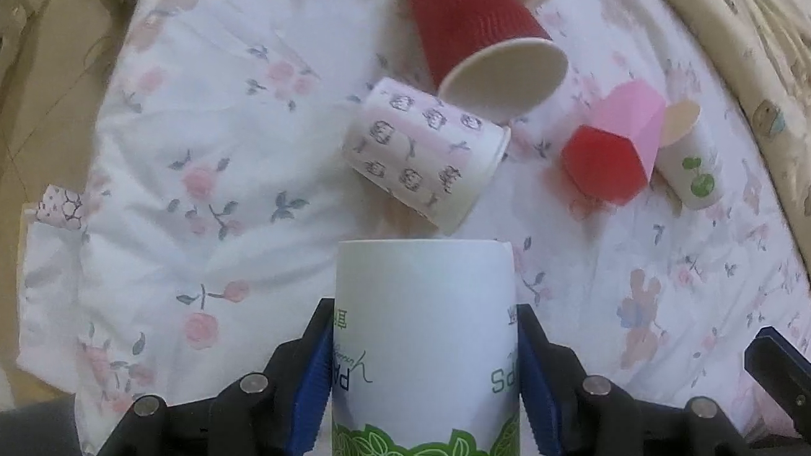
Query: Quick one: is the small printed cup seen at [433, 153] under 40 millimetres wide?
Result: no
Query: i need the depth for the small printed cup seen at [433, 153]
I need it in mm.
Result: 178 millimetres
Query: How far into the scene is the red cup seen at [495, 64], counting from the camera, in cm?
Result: 19.9 centimetres
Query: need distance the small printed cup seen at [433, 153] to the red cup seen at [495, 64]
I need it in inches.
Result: 2.7 inches
